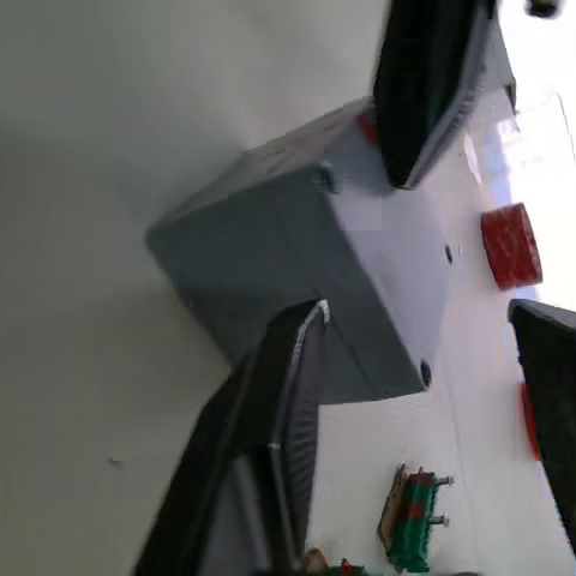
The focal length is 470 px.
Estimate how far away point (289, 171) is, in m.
0.10
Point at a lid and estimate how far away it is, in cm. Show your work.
Position in the image: (435, 41)
Endpoints: (376, 79), (473, 99)
Size in pixels = √((473 − 376)² + (99 − 79)²) = 99 px
Real size ≈ 2.6 cm
Distance = focal length × real size ÷ size in pixels = 470 × 2.6 ÷ 99 = 12.3 cm
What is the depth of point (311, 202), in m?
0.10
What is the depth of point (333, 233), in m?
0.10
